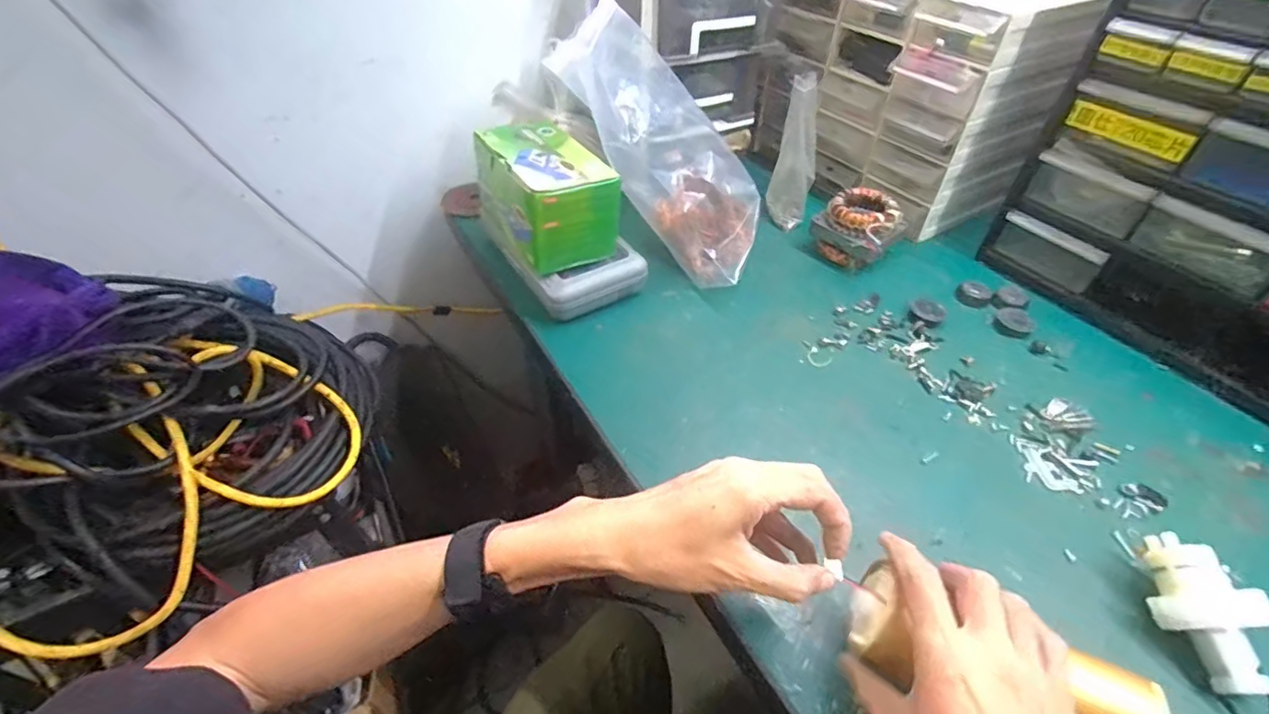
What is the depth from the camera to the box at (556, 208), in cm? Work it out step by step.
Opposite edges: (547, 122), (547, 276)
Physical span parallel to the image plane ≈ 17.7 cm
Span in the image = 276 - 122 = 154 px
Focal length ≈ 540 px
Depth = focal length · physical span / span in the image = 540 · 17.7 / 154 = 62.1 cm
